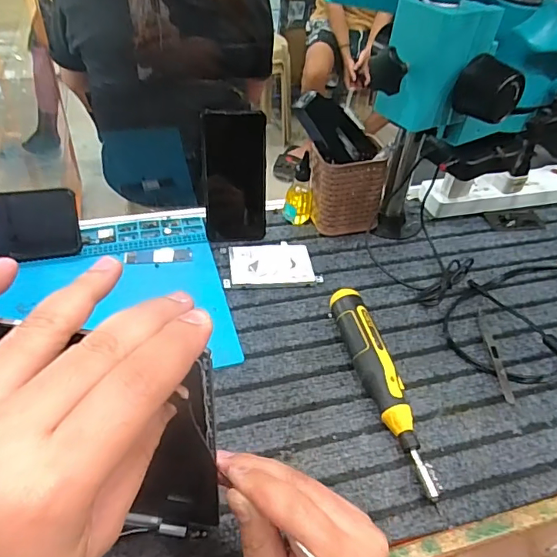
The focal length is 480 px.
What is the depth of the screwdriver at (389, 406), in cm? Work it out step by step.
Edges: (338, 289), (438, 499)
Actual size across the view ≈ 21.9 cm
Apparent size = √((438 - 338)² + (499 - 289)²) = 233 px
Distance from the camera = focal length · actual size / apparent size = 480 · 21.9 / 233 = 45.1 cm
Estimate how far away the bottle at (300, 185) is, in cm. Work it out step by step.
Edges: (305, 152), (299, 226)
Actual size across the view ≈ 9.7 cm
Apparent size = √((305 - 299)² + (226 - 152)²) = 74 px
Distance from the camera = focal length · actual size / apparent size = 480 · 9.7 / 74 = 62.9 cm
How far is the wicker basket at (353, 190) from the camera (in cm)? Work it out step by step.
Edges: (316, 148), (316, 230)
Actual size across the view ≈ 10.7 cm
Apparent size = 230 - 148 = 82 px
Distance from the camera = focal length · actual size / apparent size = 480 · 10.7 / 82 = 62.6 cm
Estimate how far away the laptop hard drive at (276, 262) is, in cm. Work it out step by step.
Edges: (229, 279), (321, 276)
Actual size across the view ≈ 11.2 cm
Apparent size = √((321 - 229)² + (279 - 276)²) = 92 px
Distance from the camera = focal length · actual size / apparent size = 480 · 11.2 / 92 = 58.4 cm
